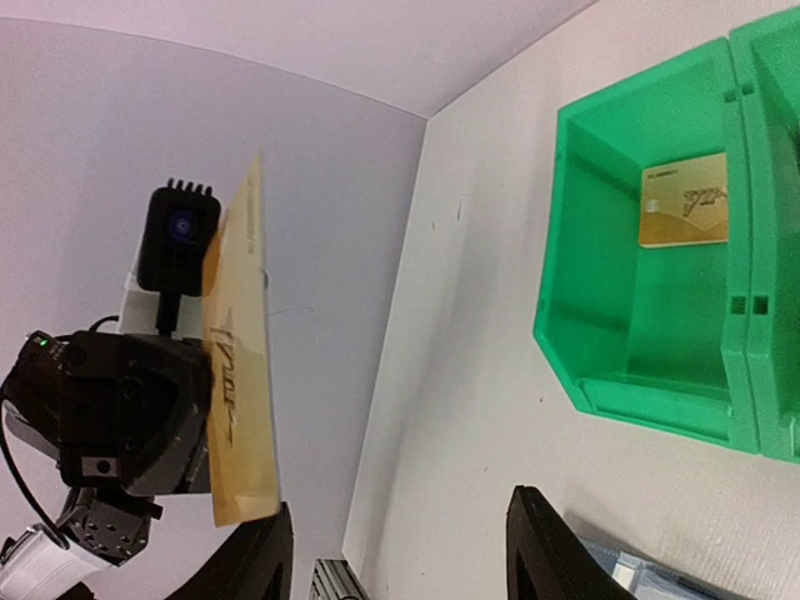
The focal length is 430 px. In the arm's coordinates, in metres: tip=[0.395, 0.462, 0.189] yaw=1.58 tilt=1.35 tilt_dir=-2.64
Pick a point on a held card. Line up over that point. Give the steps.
Held card: at (235, 376)
Spot straight below the gripper: (722, 482)
Offset right in the picture ≈ 0.009 m (as if seen from straight overhead; perspective puts the point's pixel left of the landing spot)
Offset up in the picture ≈ 0.027 m
Picture right, in the arm's axes = (cos(yaw), sin(yaw)) = (cos(1.58), sin(1.58)) = (-0.009, 1.000)
Picture up, in the arm's axes = (-sin(yaw), cos(yaw)) = (-1.000, -0.009)
Move = offset right × picture right + offset up × picture up = 0.009 × (-0.009, 1.000) + 0.027 × (-1.000, -0.009) = (-0.027, 0.009) m
New position = tip + move = (0.395, 0.462) + (-0.027, 0.009) = (0.368, 0.471) m
Distance to move = √((-0.027)² + 0.009²) = 0.028 m
Lined up to begin with (within 0.02 m)? 0.028 ≥ 0.02, so no
